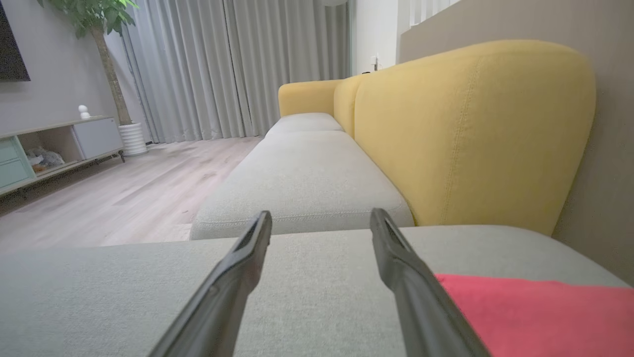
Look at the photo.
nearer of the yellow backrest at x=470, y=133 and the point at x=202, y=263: The point at x=202, y=263.
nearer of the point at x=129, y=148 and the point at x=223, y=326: The point at x=223, y=326.
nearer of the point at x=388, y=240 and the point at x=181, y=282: The point at x=388, y=240.
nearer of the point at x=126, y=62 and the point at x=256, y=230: The point at x=256, y=230.
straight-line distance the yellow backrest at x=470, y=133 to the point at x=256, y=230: 49.8 centimetres.
